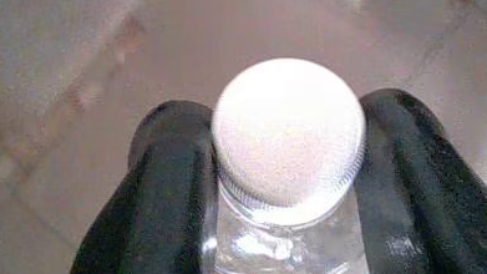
The span of the white cap from edge to edge is 1.0 in.
The depth at the white cap is 3.4 in.
